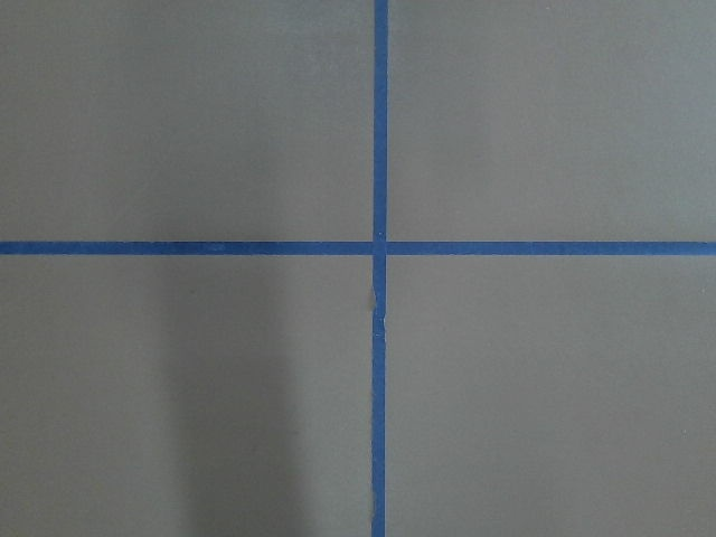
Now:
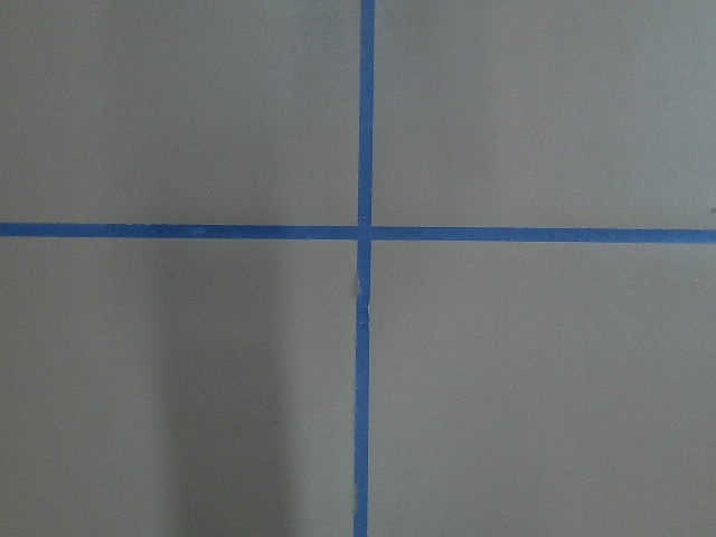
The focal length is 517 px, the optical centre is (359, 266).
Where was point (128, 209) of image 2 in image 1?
[149, 227]
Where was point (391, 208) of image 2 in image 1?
[405, 224]
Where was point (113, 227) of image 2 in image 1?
[135, 245]
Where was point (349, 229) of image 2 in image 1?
[365, 245]
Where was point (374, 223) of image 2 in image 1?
[389, 238]
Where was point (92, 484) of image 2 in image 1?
[118, 494]
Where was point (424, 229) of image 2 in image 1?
[438, 244]
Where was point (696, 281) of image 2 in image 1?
[702, 292]
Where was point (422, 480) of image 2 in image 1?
[437, 487]
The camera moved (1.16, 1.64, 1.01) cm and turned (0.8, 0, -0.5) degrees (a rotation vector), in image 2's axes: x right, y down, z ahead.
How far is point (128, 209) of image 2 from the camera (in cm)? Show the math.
Same point in image 1: (149, 227)
Lens distortion: small
Without the rotation = (149, 227) rotated by (-0.8, 0, 0.5) degrees = (150, 232)
Disparity in y = 232 - 209 = 23 px
Pixels from centre = 232 - 266 = -34 px
Depth = (focal length * move down - pixels from centre * move ahead) / disparity = (517 * 1.64 - (-34) * 1.01) / 23 = (847.88 - (-34.34)) / 23 = 882.22 / 23 = 38.4 cm
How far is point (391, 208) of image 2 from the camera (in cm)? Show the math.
Same point in image 1: (405, 224)
Lens distortion: small
Without the rotation = (405, 224) rotated by (-0.8, 0, 0.5) degrees = (405, 232)
Disparity in y = 232 - 208 = 24 px
Pixels from centre = 232 - 266 = -34 px
Depth = (focal length * move down - pixels from centre * move ahead) / disparity = (517 * 1.64 - (-34) * 1.01) / 24 = (847.88 - (-34.34)) / 24 = 882.22 / 24 = 36.8 cm
